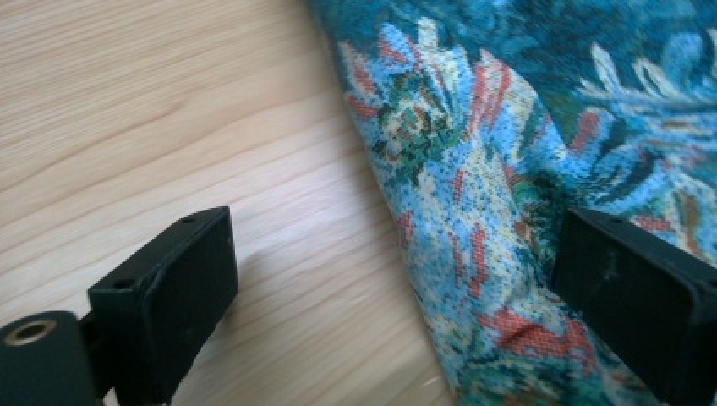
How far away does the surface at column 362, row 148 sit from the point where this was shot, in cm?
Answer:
12.5 cm
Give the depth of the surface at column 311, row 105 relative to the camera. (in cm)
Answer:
13.0 cm
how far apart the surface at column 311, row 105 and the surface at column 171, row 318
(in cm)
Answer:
8.7 cm
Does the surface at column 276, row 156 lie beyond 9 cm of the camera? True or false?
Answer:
true
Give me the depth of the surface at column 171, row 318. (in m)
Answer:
0.065 m
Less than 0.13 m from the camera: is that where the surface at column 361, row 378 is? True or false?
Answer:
true
